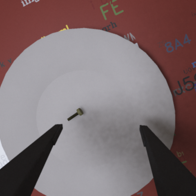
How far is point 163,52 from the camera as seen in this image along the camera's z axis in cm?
21.0

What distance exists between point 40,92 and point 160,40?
167mm

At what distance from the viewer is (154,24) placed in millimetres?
208

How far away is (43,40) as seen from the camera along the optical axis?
216 millimetres

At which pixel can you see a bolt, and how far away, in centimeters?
(78, 112), 22.1 centimeters

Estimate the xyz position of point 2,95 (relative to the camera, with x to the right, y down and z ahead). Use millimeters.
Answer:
(-122, -3, 232)

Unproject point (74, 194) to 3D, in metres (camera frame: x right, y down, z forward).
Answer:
(-0.030, 0.128, 0.235)

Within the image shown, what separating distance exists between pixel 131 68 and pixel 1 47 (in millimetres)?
174

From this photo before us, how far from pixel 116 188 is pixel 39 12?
0.816 feet

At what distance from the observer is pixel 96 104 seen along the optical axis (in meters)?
0.226

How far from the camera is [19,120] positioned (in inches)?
9.31

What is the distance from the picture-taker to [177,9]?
20.3cm

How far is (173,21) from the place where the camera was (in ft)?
0.672

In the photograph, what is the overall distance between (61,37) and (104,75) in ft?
0.225

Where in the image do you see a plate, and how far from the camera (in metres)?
[106,103], 0.224 metres

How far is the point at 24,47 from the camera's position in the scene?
0.772 ft
